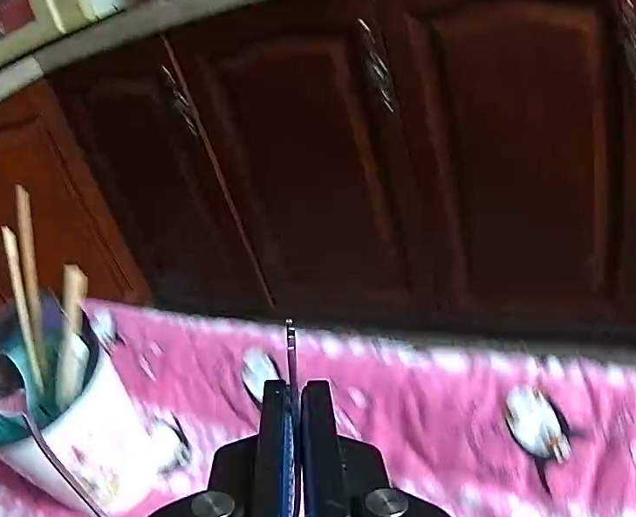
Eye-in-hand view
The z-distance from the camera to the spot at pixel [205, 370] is 16.3 in.
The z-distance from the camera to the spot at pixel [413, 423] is 12.8 in.
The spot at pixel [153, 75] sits 38.7 in from the camera.
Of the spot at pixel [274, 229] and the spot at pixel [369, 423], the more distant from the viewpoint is the spot at pixel [274, 229].
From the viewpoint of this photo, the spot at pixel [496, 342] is 42.8 in away.
